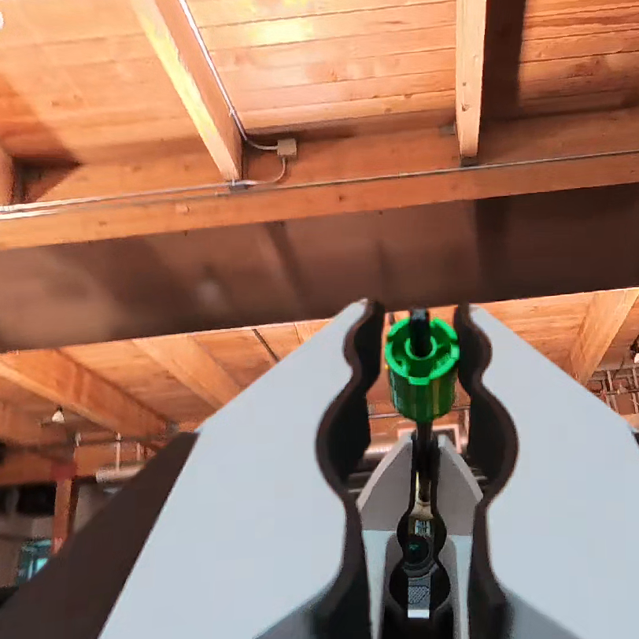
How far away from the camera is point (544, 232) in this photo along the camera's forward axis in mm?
3129

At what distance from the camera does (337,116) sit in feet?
11.390

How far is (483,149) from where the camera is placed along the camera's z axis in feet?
11.165

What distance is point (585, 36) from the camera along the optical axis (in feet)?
9.656

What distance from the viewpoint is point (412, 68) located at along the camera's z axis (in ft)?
10.409

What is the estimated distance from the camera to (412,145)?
138.26 inches

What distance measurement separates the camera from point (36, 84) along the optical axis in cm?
335.3

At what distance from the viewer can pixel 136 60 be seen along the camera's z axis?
3.192 meters
